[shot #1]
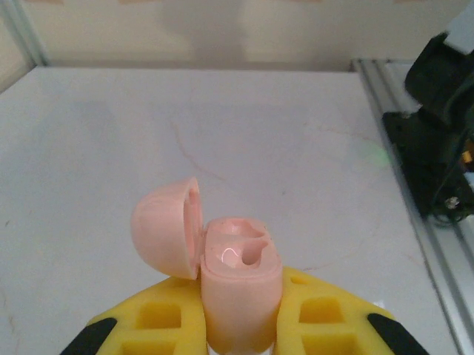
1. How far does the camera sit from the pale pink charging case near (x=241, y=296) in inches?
2.5 inches
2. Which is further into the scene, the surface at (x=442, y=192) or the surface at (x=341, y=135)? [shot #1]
the surface at (x=341, y=135)
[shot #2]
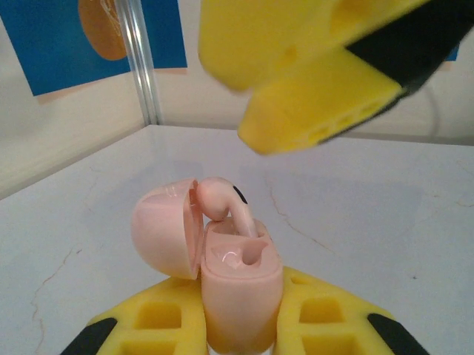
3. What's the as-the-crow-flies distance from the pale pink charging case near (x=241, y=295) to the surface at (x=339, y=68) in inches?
3.5 inches
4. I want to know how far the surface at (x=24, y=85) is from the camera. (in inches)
19.3 inches
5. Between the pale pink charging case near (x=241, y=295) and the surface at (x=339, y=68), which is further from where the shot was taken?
the surface at (x=339, y=68)
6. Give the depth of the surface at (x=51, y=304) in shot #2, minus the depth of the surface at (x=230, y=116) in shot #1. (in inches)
-9.0 inches
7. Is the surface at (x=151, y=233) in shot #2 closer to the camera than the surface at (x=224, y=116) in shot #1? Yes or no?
yes
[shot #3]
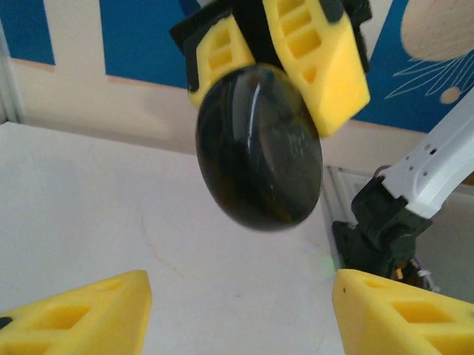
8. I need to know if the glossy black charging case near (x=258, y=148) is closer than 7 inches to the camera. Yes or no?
yes
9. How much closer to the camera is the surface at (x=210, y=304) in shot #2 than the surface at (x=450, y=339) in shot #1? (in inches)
7.1 inches
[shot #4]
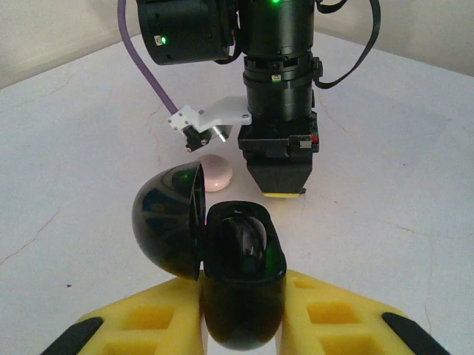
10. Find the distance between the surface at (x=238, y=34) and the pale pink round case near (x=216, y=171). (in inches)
5.7 inches
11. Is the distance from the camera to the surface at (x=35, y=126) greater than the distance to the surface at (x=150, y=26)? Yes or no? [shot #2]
no
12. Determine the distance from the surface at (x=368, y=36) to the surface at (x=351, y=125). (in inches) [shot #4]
14.3 inches
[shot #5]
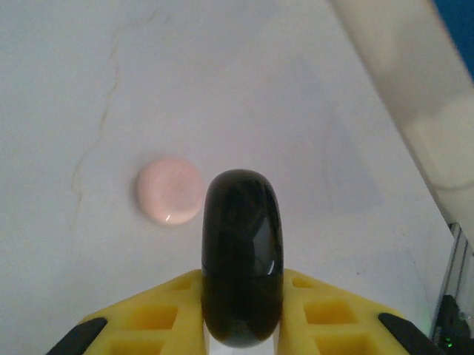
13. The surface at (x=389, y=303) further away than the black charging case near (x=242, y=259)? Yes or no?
yes
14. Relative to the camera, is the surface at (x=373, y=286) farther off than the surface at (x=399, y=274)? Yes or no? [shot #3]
no
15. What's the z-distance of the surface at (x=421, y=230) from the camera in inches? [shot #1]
12.7 inches
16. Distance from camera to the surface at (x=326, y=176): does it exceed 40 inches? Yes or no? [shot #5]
no
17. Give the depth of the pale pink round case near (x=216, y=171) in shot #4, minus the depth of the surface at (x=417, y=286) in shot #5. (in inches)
-3.5 inches
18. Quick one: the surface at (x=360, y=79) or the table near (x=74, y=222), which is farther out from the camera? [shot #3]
the table near (x=74, y=222)
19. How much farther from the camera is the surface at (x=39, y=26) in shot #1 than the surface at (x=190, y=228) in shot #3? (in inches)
6.9 inches
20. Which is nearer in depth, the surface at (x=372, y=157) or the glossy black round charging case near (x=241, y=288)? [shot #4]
the glossy black round charging case near (x=241, y=288)
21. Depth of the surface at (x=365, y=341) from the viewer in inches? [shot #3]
2.7 inches
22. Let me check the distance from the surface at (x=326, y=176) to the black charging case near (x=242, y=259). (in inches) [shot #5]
12.4 inches
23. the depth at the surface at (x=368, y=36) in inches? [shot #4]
25.8 inches
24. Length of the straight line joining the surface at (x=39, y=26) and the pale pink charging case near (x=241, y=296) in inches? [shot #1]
32.2 inches
